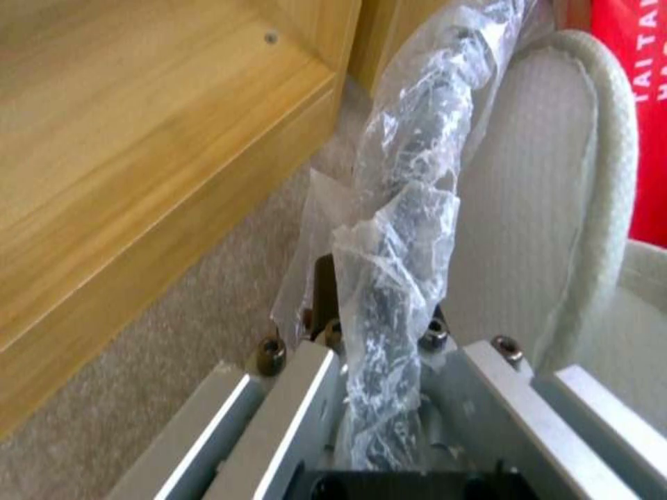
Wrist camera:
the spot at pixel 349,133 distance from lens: 18 in
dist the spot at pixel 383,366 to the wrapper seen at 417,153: 2 in
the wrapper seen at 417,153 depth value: 4 in
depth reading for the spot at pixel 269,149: 13 in
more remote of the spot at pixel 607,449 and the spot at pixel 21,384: the spot at pixel 21,384
